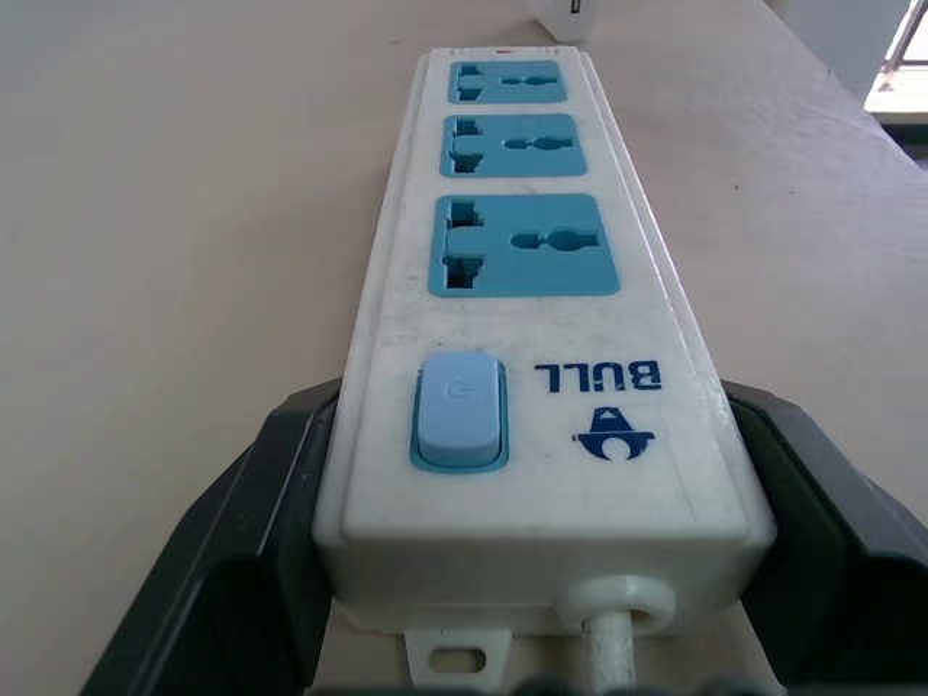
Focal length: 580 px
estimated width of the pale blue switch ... 1 cm
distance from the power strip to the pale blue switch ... 2 cm
